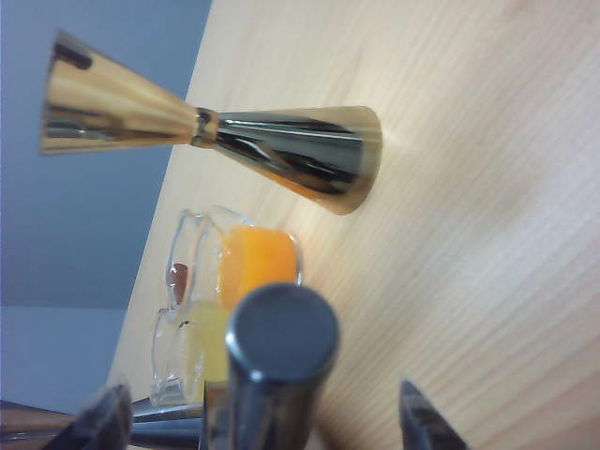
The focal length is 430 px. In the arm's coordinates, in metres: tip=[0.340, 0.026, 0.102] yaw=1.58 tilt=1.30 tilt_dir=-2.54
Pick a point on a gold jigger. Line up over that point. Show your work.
Gold jigger: pixel (322, 152)
Spot straight below the gripper: (491, 395)
Gap right in the picture ~ -0.042 m
Gap up in the picture ~ 0.094 m
Picture right, in the arm's axes = (cos(yaw), sin(yaw)) = (cos(1.58), sin(1.58)) = (-0.009, 1.000)
Picture up, in the arm's axes = (-sin(yaw), cos(yaw)) = (-1.000, -0.009)
Move = gap right * picture right + gap up * picture up = -0.042 * (-0.009, 1.000) + 0.094 * (-1.000, -0.009) = (-0.094, -0.043) m
New position = tip + move = (0.340, 0.026) + (-0.094, -0.043) = (0.246, -0.017) m
Length of the move = sqrt((-0.094)**2 + (-0.043)**2) = 0.103 m
Lined up already (within 0.02 m)? 0.103 >= 0.02, so no
